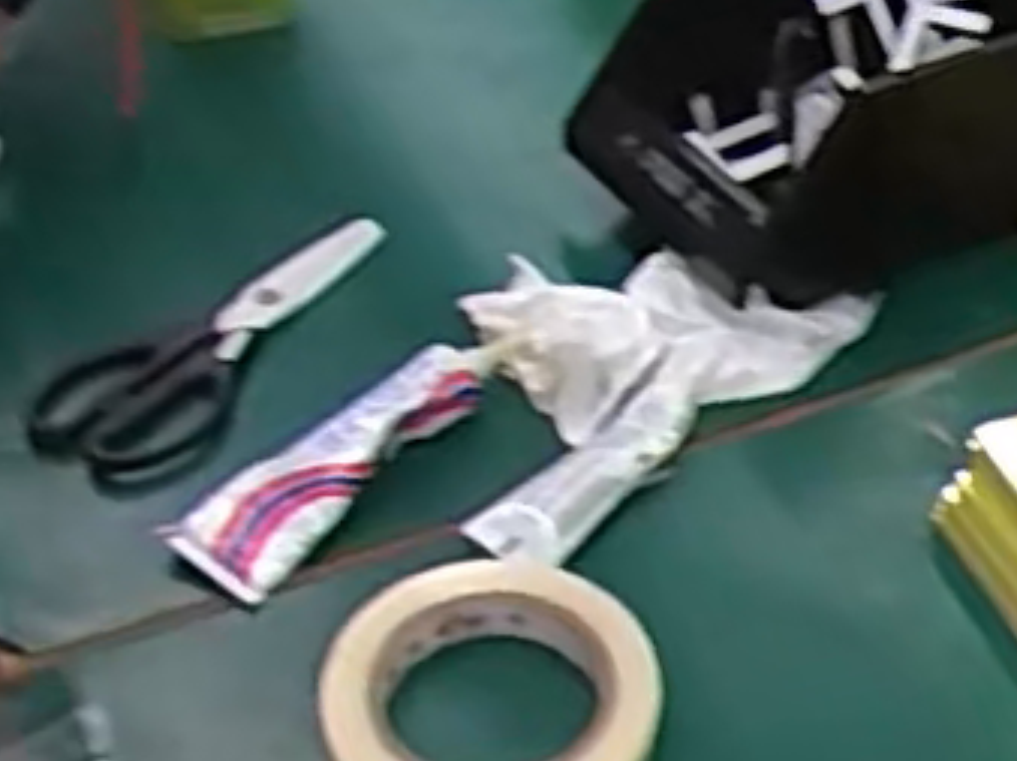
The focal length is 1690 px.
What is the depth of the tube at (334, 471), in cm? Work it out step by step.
Opposite edges: (201, 575), (508, 345)
True span across the view ~ 15.3 cm
Span in the image = sqrt((508 - 201)**2 + (575 - 345)**2) = 384 px
Depth = focal length * true span / span in the image = 1690 * 15.3 / 384 = 67.3 cm
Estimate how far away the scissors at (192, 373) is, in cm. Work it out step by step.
Opposite edges: (25, 428), (386, 236)
True span across the view ~ 17.7 cm
Span in the image = sqrt((386 - 25)**2 + (428 - 236)**2) = 409 px
Depth = focal length * true span / span in the image = 1690 * 17.7 / 409 = 73.1 cm
